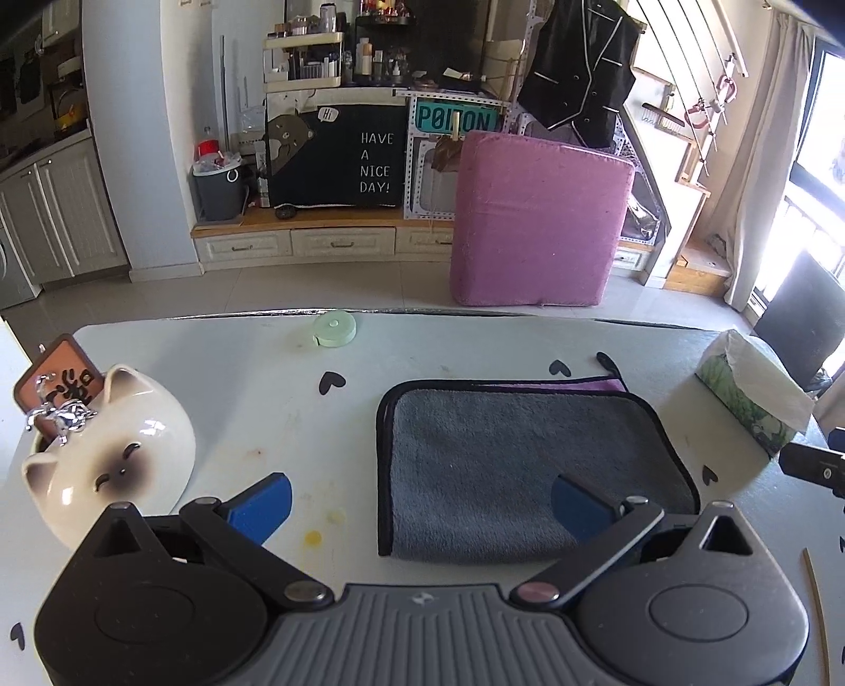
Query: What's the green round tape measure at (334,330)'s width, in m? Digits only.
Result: 0.051
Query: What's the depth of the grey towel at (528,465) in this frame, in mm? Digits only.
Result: 342
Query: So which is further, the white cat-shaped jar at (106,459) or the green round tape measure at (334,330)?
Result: green round tape measure
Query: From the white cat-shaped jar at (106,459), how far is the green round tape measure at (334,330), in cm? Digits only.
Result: 27.6
